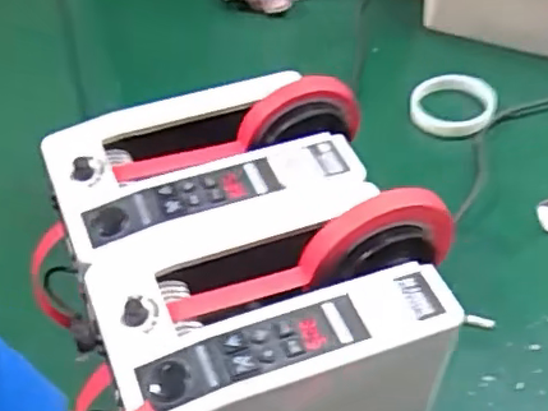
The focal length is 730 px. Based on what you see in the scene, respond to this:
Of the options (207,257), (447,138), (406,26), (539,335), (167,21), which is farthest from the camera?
(167,21)

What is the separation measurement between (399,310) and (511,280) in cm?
24.0

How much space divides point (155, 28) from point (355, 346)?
0.74 meters

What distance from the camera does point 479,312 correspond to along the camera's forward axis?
61.3 centimetres

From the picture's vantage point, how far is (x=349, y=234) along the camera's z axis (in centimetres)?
46.7

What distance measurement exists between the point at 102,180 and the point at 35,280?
109 mm

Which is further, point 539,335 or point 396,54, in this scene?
point 396,54

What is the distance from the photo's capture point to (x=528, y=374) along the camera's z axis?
22.62 inches

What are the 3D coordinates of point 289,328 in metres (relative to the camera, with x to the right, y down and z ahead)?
(0.009, 0.074, 0.432)

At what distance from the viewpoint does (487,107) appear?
30.40 inches

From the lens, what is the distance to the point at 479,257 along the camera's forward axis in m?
0.65

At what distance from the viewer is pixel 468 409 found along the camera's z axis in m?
0.55

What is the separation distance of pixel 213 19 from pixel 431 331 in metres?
0.68

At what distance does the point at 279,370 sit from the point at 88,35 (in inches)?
32.64

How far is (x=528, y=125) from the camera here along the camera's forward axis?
77.3 centimetres

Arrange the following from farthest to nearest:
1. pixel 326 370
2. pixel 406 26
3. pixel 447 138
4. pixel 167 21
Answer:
pixel 167 21
pixel 406 26
pixel 447 138
pixel 326 370

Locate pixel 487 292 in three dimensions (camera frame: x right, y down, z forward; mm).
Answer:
(186, 76, 629)

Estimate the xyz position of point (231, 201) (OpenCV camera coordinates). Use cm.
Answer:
(-2.9, -0.3, 50.5)

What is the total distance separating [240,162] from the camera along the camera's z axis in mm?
535

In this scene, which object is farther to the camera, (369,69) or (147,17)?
(147,17)

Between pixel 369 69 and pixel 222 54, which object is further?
pixel 222 54

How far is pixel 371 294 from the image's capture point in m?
0.45

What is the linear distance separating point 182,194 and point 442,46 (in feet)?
1.63
